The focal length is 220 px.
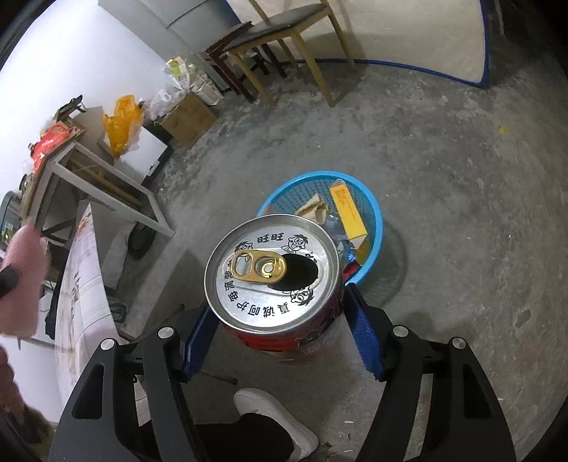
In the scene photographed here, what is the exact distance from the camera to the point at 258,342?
0.087 metres

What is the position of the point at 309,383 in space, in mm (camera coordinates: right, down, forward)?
(72, 382, 465)

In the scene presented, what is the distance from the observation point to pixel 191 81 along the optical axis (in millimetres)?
1151

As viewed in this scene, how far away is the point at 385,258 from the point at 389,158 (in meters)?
0.316

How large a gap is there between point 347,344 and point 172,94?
1.528 metres

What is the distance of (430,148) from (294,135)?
52.4cm

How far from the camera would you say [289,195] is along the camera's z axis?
460 mm

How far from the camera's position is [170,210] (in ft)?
3.521

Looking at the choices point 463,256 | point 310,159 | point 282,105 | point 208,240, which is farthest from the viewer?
point 282,105

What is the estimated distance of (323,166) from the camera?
693mm

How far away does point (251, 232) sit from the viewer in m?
0.112

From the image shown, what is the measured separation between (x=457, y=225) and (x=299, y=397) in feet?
1.995

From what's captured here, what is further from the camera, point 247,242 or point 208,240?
point 208,240

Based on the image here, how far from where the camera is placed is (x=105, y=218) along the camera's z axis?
3.491 ft

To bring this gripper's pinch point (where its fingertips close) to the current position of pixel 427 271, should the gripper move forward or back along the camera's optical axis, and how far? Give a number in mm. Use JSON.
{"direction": "forward", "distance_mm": 304}

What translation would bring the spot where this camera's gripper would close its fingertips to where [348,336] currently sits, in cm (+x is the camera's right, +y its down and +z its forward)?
(16.3, 21.1, 34.3)

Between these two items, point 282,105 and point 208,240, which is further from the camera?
point 282,105

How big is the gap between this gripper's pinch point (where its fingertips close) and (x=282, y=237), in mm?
42

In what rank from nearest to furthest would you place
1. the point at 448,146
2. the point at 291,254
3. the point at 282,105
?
the point at 291,254
the point at 448,146
the point at 282,105

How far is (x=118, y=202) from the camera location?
2.320ft

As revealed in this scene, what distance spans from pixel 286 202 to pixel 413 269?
34.5 cm

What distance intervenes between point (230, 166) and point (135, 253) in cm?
78.8

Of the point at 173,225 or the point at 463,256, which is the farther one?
the point at 173,225

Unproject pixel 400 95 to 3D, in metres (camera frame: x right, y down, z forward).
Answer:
(0.477, -0.555, 0.646)

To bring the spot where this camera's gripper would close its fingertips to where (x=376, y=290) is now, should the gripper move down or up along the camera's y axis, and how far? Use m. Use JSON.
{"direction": "down", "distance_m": 0.099}

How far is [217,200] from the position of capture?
893 millimetres

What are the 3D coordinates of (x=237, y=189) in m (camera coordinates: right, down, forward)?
(-0.176, -0.181, 0.854)
